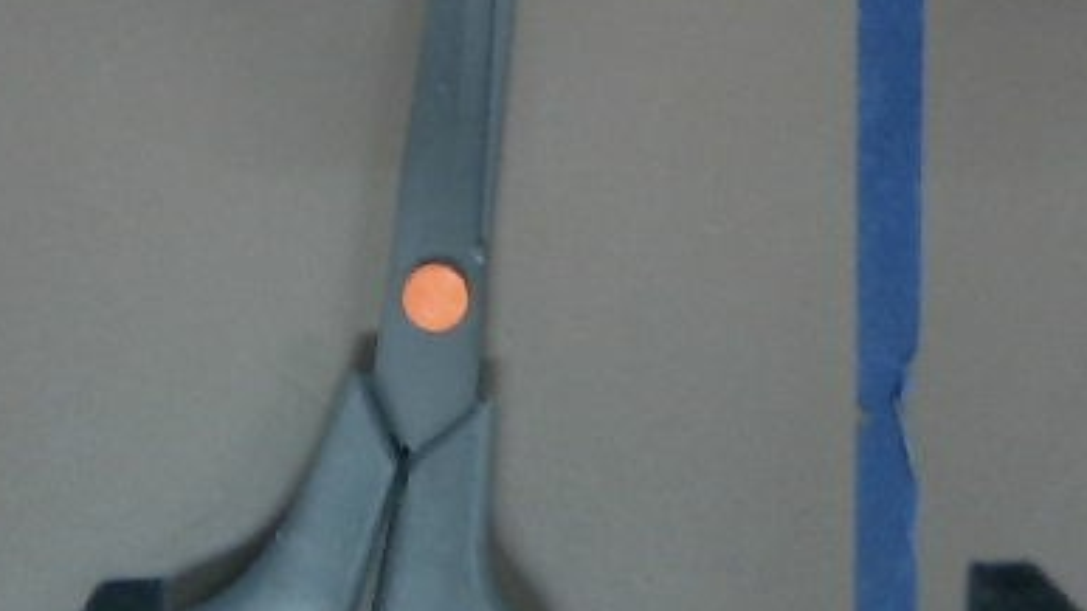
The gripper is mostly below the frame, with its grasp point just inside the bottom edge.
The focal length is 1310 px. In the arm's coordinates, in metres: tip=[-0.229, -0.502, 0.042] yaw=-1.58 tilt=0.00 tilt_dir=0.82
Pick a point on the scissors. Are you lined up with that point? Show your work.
Scissors: at (373, 584)
Spot straight below the gripper: (540, 463)
Offset right in the picture: about -0.026 m
Offset up in the picture: about -0.017 m
Picture right, in the arm's axes = (cos(yaw), sin(yaw)) = (cos(-1.58), sin(-1.58)) = (-0.009, -1.000)
Picture up, in the arm's axes = (-sin(yaw), cos(yaw)) = (1.000, -0.009)
Move = offset right * picture right + offset up * picture up = -0.026 * (-0.009, -1.000) + (-0.017) * (1.000, -0.009) = (-0.017, 0.026) m
Target = tip + move = (-0.229, -0.502) + (-0.017, 0.026) = (-0.246, -0.476) m
Distance to move = sqrt((-0.017)^2 + 0.026^2) = 0.031 m
Lined up (within 0.02 m)? 0.031 >= 0.02, so no
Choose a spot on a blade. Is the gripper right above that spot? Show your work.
Blade: at (429, 358)
Spot straight below the gripper: (540, 463)
Offset right in the picture: about -0.016 m
Offset up in the picture: about 0.018 m
Picture right, in the arm's axes = (cos(yaw), sin(yaw)) = (cos(-1.58), sin(-1.58)) = (-0.009, -1.000)
Picture up, in the arm's axes = (-sin(yaw), cos(yaw)) = (1.000, -0.009)
Move = offset right * picture right + offset up * picture up = -0.016 * (-0.009, -1.000) + 0.018 * (1.000, -0.009) = (0.018, 0.016) m
Target = tip + move = (-0.229, -0.502) + (0.018, 0.016) = (-0.211, -0.486) m
Distance to move = sqrt(0.018^2 + 0.016^2) = 0.024 m
Lined up (within 0.02 m)? 0.024 >= 0.02, so no
